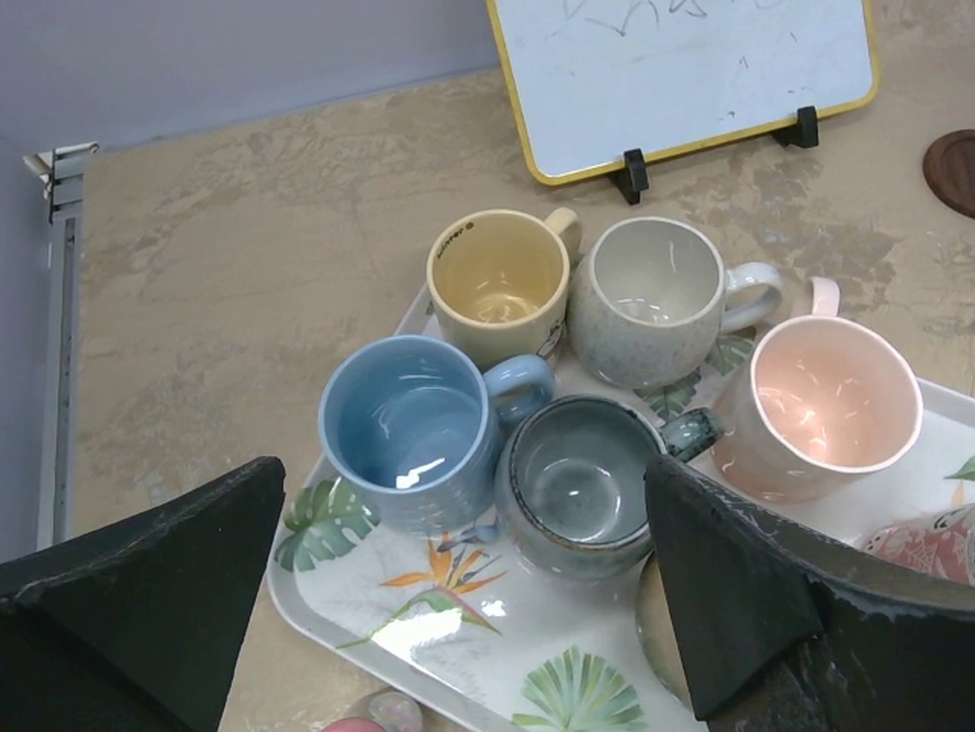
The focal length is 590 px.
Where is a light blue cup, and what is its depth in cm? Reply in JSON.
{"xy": [412, 418], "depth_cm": 38.0}
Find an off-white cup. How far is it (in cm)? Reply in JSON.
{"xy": [498, 266], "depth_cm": 37.9}
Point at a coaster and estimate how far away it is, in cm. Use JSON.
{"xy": [949, 159], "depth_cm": 47.2}
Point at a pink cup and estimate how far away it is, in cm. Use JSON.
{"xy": [820, 410], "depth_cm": 35.8}
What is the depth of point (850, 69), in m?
0.466
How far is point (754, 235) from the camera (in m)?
0.456
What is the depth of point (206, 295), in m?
0.453
